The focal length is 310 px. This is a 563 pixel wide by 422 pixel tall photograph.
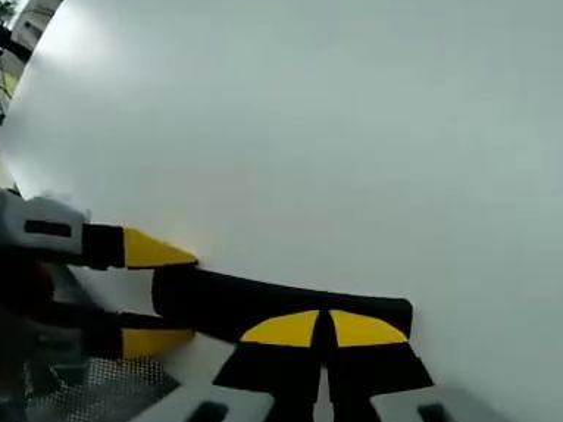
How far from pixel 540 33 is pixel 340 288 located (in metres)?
0.196

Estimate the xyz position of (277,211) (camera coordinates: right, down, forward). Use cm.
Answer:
(-0.2, 0.0, 17.0)

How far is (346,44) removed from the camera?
167mm

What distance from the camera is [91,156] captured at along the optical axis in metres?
0.259

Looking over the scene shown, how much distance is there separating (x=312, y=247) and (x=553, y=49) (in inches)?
7.42

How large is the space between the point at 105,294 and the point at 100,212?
0.070 m

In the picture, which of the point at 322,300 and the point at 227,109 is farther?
the point at 227,109

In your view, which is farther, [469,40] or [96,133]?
[96,133]

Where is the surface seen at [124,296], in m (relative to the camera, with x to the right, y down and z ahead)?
(-0.123, 0.068, 0.214)

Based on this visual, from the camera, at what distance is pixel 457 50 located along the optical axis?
0.454ft

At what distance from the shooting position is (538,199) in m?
0.114

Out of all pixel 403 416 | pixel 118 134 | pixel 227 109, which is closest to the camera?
pixel 403 416

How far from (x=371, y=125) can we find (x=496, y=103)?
0.233ft

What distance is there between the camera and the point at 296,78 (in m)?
0.177

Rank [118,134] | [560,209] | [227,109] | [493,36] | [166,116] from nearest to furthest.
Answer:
[560,209] < [493,36] < [227,109] < [166,116] < [118,134]

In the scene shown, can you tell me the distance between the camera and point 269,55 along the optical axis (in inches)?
7.40

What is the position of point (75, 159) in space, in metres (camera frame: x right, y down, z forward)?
(-0.221, -0.046, 0.274)

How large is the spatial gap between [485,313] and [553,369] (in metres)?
0.058

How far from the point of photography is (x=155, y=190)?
21.2 centimetres

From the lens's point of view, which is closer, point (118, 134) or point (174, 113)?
point (174, 113)

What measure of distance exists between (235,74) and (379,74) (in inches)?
3.86

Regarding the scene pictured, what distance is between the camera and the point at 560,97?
11.0cm

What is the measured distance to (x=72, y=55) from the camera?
0.345 metres
